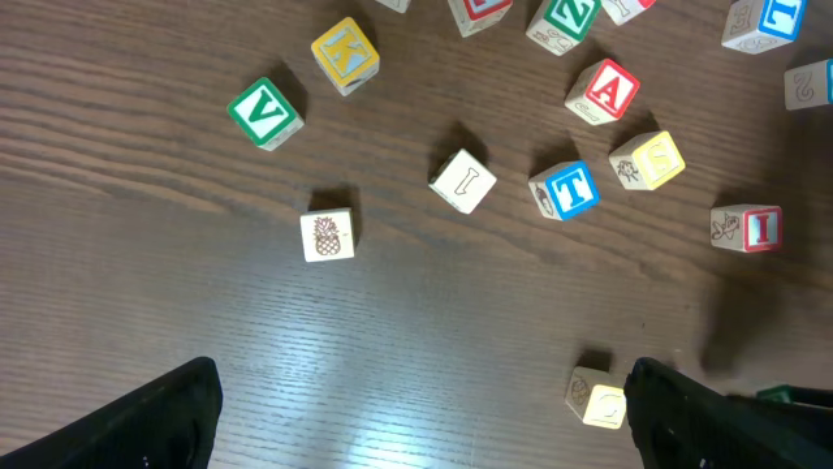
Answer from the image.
[INFO] the pineapple block at <327, 235> measured width: 3 cm.
[INFO] the yellow block at <599, 399> depth value: 30 cm.
